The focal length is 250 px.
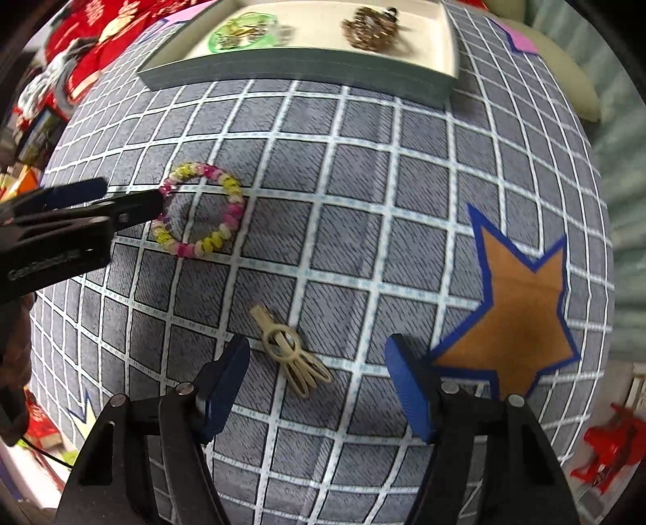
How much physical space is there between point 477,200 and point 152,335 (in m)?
0.226

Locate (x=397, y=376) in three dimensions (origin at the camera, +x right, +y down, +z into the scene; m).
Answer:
(0.036, 0.045, 0.100)

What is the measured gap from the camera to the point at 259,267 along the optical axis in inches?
5.23

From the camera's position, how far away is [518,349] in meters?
0.113

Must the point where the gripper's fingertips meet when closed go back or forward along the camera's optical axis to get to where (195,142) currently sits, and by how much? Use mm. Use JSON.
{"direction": "forward", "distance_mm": 19}

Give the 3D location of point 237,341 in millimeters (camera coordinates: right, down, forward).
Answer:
(-37, 31, 110)

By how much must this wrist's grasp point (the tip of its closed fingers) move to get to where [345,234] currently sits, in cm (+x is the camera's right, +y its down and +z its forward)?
(1.4, -5.8, 0.1)

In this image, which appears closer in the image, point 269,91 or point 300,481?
point 300,481

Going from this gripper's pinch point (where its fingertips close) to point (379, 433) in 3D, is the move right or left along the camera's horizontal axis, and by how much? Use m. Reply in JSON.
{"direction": "right", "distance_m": 0.034}

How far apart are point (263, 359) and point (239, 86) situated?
20.3 cm

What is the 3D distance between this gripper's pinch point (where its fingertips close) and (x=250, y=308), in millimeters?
42

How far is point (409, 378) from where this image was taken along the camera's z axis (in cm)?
8.7

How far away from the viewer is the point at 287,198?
135 millimetres

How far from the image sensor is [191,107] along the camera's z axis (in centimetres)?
15.4

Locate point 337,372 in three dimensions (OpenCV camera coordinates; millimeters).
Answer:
(11, 50, 123)

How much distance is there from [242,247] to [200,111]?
129 millimetres

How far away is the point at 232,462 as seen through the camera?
122 mm

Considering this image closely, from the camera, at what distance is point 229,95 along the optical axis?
15.1 cm

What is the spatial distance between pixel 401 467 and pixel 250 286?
0.470 feet

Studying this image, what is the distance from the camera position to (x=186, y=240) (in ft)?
0.455

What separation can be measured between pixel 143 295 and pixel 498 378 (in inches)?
9.32

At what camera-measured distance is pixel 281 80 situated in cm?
14.8

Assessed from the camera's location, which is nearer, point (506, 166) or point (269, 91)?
point (506, 166)

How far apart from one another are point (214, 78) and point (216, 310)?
0.662 ft
